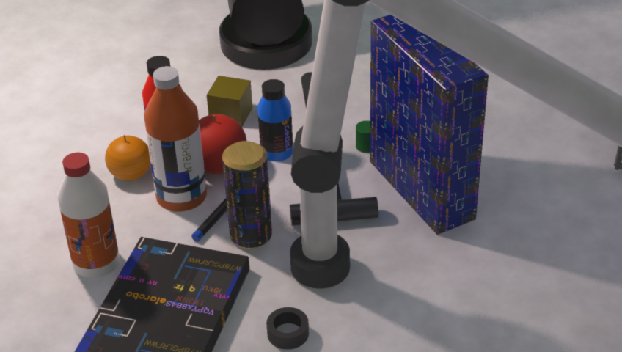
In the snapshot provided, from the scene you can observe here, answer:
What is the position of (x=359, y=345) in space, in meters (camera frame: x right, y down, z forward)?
(0.055, 0.191, 1.312)

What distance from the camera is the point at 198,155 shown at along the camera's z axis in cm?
145.9

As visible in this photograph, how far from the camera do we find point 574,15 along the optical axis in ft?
5.985

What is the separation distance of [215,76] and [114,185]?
27.1 centimetres

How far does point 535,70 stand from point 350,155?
1.659 feet

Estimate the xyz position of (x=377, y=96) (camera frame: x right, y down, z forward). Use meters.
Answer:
(0.084, -0.101, 1.471)

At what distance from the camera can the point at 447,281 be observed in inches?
54.55

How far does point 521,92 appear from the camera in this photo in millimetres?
1671

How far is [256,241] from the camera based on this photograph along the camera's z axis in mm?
1426

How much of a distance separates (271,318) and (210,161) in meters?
0.273

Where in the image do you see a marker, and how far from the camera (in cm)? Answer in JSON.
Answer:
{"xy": [210, 221], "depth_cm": 146.1}

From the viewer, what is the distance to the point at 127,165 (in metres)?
1.508

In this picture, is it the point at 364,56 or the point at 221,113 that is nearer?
the point at 221,113

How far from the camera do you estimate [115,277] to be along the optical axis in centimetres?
140.5

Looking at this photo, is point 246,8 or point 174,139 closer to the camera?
point 174,139

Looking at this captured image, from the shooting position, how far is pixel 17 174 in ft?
5.116

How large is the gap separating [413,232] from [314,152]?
0.250 meters

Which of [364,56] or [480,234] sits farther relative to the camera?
[364,56]
